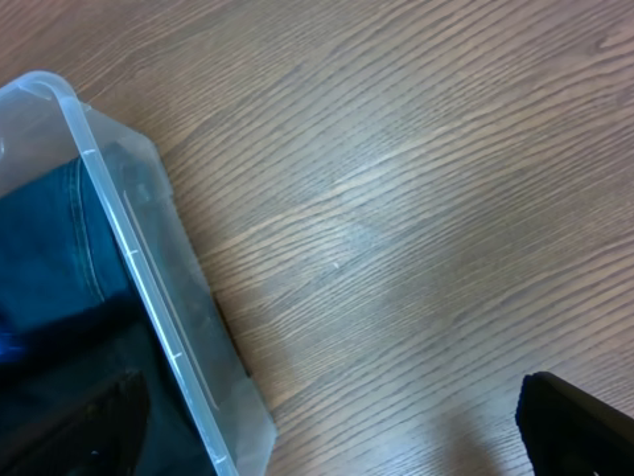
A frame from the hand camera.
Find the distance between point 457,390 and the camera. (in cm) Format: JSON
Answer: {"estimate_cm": 40.5}
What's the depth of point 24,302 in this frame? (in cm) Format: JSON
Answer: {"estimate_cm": 39.6}
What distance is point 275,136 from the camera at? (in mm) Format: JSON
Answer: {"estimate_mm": 428}
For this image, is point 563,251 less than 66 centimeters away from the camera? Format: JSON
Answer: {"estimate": true}
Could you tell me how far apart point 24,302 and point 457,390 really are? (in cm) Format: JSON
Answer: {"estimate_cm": 41.0}
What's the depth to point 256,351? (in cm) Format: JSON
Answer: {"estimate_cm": 44.1}
